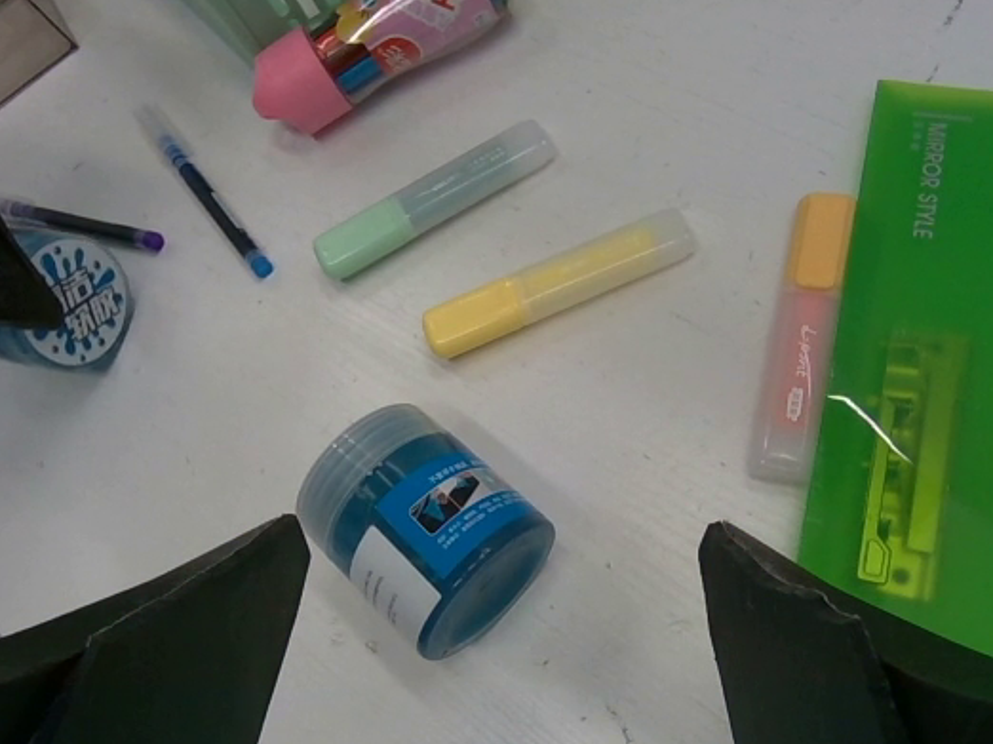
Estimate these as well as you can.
To grab the orange highlighter @ x=801, y=349, should the gripper move toward the right or left side of the image?
Answer:
right
Suppose a detector swapped the horizontal pixel positions of the orange highlighter @ x=801, y=349 and the green folder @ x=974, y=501, with x growing rightward. Would the x-value it gives the green folder be too large or too small?
Answer:
too small
A list of the two items meant to run from right to left was accidentally written left to right. Which item heads that mistaken list, the orange-yellow highlighter @ x=653, y=244 or the green folder?
Answer:
the orange-yellow highlighter
Which side of the orange-yellow highlighter @ x=653, y=244 do I put my fingers on to slide it closer to the gripper, right or left, in the camera view?
Answer:
right
